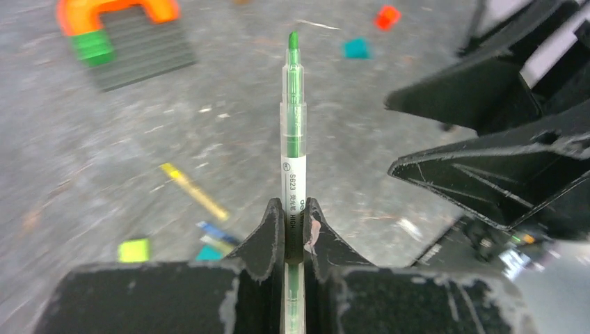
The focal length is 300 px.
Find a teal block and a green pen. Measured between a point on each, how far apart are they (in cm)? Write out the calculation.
Teal block: at (357, 47), depth ≈ 47.7 cm
Green pen: at (293, 132), depth ≈ 11.3 cm
Offset across the image ≈ 20.1 cm
Depth offset = 47.7 - 11.3 = 36.4 cm
Straight-line distance = √(offset across the image² + depth offset²) = √(20.1² + 36.4²) = 41.6 cm
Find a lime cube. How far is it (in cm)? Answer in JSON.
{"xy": [133, 249], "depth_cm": 33.1}
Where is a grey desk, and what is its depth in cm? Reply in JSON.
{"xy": [104, 160], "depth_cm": 36.2}
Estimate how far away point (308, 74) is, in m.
0.462
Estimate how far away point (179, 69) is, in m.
0.407
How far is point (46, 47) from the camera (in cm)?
36.7
